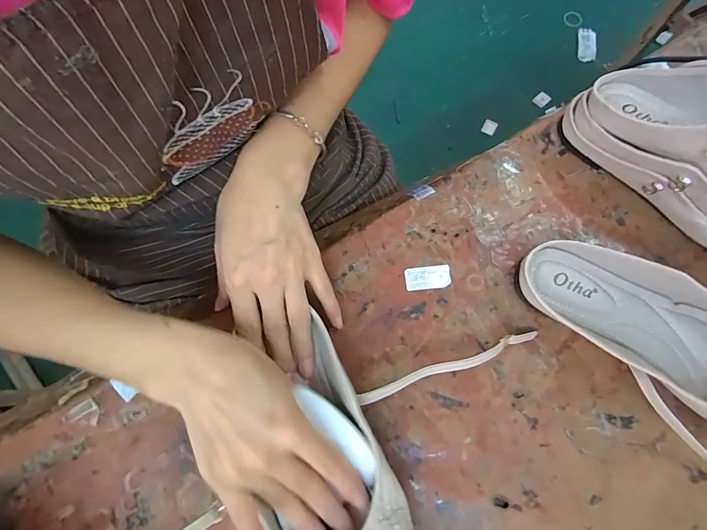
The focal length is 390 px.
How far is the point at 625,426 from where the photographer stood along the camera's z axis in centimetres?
31.0

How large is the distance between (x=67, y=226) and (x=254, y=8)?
0.940 feet

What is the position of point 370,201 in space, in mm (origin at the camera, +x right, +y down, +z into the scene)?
(20, -74, 452)

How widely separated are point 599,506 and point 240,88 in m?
0.391

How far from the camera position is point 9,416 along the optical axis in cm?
36.1

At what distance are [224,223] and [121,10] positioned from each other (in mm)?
159

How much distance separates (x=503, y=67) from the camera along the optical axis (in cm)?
127.3

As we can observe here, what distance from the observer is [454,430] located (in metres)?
0.316

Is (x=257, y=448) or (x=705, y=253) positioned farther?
(x=705, y=253)

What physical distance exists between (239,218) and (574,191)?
1.007ft

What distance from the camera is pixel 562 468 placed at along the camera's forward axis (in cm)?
30.5

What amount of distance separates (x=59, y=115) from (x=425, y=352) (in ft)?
0.935

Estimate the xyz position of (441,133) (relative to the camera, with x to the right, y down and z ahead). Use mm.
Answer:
(274, -407, 1185)

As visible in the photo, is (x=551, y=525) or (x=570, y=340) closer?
(x=551, y=525)

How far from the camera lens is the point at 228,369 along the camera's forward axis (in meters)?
0.263

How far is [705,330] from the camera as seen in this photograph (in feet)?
1.039

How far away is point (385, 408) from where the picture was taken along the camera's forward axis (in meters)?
0.324

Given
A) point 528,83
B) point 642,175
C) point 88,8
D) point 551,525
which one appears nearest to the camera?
point 88,8

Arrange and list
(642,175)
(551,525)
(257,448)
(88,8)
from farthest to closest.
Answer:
(642,175) > (551,525) > (257,448) > (88,8)

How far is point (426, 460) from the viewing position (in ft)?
1.018

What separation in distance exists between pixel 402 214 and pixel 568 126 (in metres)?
0.177

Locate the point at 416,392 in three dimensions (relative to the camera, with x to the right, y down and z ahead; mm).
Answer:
(52, 103, 326)
